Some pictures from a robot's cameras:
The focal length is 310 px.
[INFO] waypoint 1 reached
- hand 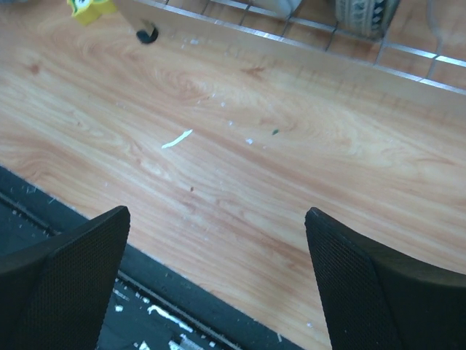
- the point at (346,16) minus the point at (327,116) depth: -7.2 centimetres
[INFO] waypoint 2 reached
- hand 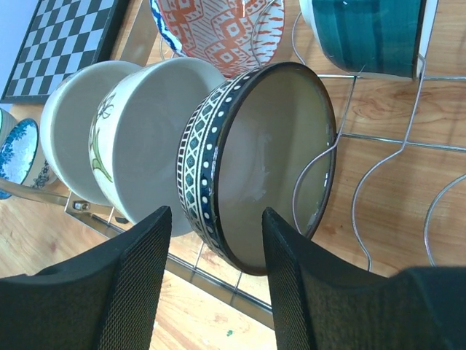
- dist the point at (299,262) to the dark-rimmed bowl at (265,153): 11.9 centimetres
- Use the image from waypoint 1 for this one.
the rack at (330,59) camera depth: 22.3 centimetres
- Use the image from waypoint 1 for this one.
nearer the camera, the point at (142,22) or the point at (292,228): the point at (292,228)
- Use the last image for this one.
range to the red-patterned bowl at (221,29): 27.3 centimetres
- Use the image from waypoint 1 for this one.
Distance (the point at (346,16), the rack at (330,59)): 2.9 centimetres
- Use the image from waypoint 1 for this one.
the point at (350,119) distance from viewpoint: 27.8 centimetres
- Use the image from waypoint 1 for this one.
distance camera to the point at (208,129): 30.3 centimetres
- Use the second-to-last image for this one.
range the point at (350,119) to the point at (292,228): 10.9 centimetres
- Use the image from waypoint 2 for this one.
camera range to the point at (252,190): 19.5 centimetres
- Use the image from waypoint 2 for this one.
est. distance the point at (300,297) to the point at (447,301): 3.9 centimetres
